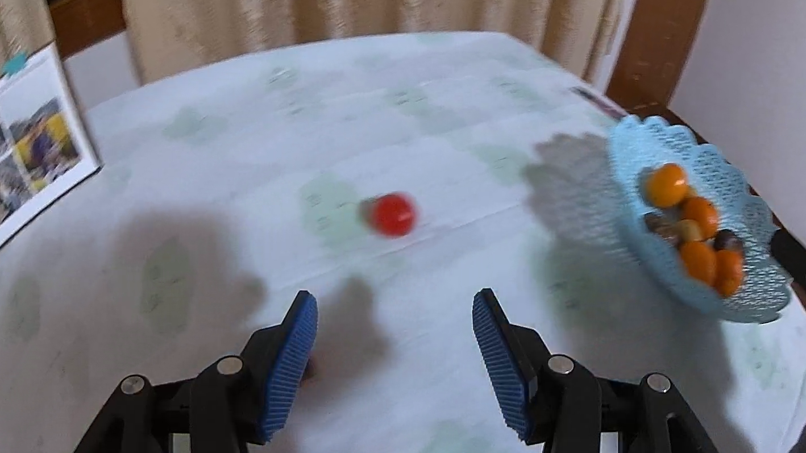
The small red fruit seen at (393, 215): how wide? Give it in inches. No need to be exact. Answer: Approximately 1 inch.
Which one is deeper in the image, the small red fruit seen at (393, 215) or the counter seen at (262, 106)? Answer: The counter is the more distant one.
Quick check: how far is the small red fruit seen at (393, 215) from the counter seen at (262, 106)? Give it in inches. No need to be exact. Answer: Around 8 inches.
